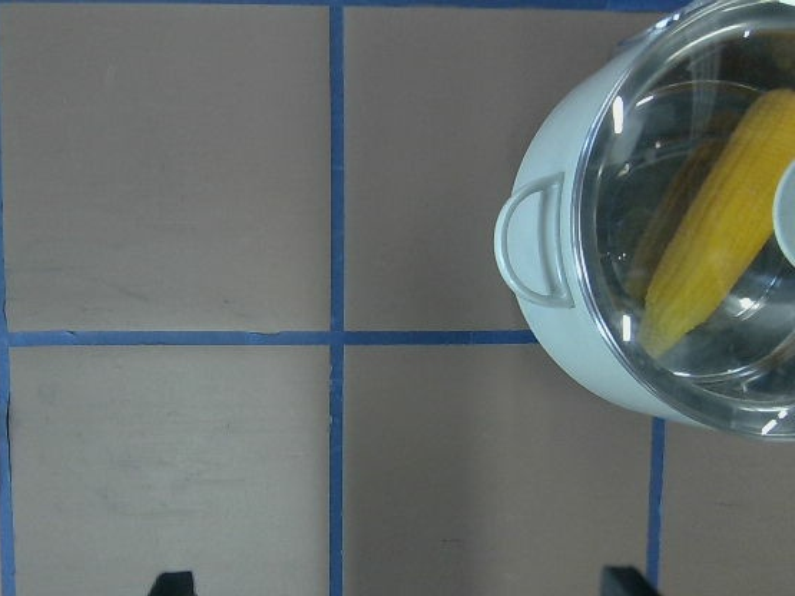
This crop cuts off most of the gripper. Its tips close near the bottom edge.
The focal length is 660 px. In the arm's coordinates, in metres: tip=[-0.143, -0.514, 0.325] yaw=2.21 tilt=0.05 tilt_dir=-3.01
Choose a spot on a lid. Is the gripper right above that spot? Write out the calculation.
Lid: at (685, 196)
Where the gripper would land: (346, 399)
Error right in the image ≈ 0.217 m
Error up in the image ≈ 0.135 m
Image right, in the arm's axes = (cos(yaw), sin(yaw)) = (cos(2.21), sin(2.21)) = (-0.597, 0.803)
Image up, in the arm's axes = (-sin(yaw), cos(yaw)) = (-0.803, -0.597)
Move = error right · image right + error up · image up = 0.217 · (-0.597, 0.803) + 0.135 · (-0.803, -0.597) = (-0.238, 0.094) m
Target = tip + move = (-0.143, -0.514) + (-0.238, 0.094) = (-0.381, -0.420) m
Distance to move = √((-0.238)² + 0.094²) = 0.256 m
Lined up (within 0.02 m)? 0.256 ≥ 0.02, so no
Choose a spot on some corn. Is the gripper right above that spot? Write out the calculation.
Corn: at (726, 225)
Where the gripper would land: (346, 399)
Error right in the image ≈ 0.223 m
Error up in the image ≈ 0.112 m
Image right, in the arm's axes = (cos(yaw), sin(yaw)) = (cos(2.21), sin(2.21)) = (-0.597, 0.803)
Image up, in the arm's axes = (-sin(yaw), cos(yaw)) = (-0.803, -0.597)
Move = error right · image right + error up · image up = 0.223 · (-0.597, 0.803) + 0.112 · (-0.803, -0.597) = (-0.223, 0.112) m
Target = tip + move = (-0.143, -0.514) + (-0.223, 0.112) = (-0.366, -0.402) m
Distance to move = √((-0.223)² + 0.112²) = 0.250 m
Lined up (within 0.02 m)? 0.250 ≥ 0.02, so no
